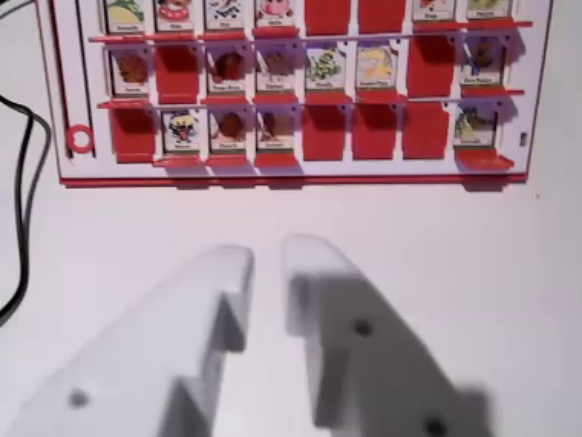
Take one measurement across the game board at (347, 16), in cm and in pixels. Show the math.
Actual span ≈ 30.3 cm
Endpoints: (40, 16), (549, 16)
Span in pixels = 549 - 40 = 509 px
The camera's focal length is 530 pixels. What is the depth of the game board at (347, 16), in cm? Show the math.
Distance = focal length * actual span / span in pixels = 530 * 30.3 / 509 = 31.6 cm
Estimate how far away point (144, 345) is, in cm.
7.3
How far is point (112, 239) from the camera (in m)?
0.352
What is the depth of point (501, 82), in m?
0.325
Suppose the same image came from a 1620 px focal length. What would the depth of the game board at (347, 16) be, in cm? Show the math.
Distance = focal length * actual span / span in pixels = 1620 * 30.3 / 509 = 96.4 cm
